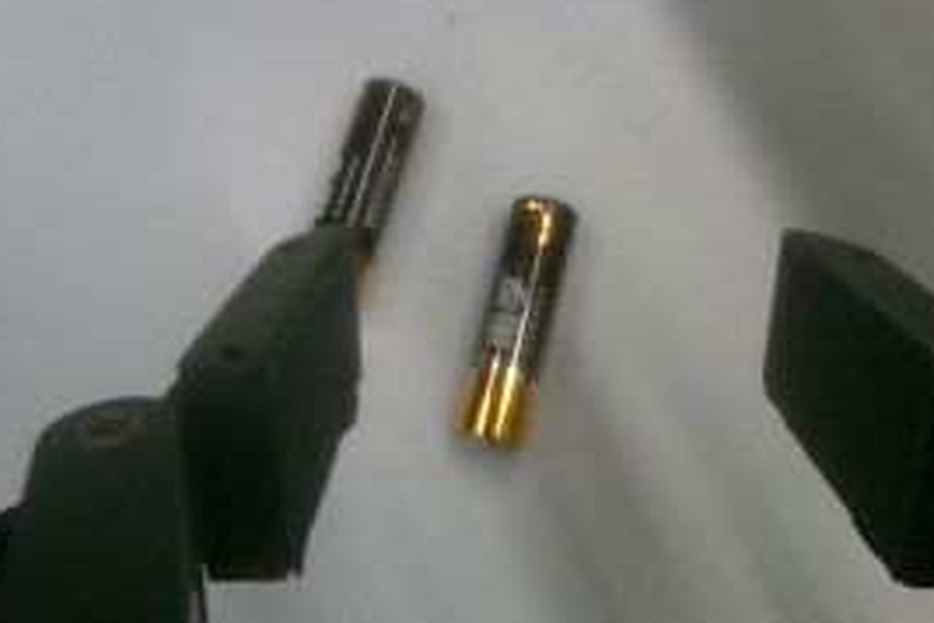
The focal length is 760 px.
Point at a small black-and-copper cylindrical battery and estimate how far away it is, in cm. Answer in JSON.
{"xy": [498, 400], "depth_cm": 14.2}
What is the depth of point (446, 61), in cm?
17.2
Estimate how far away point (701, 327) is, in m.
0.16
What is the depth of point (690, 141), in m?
0.17
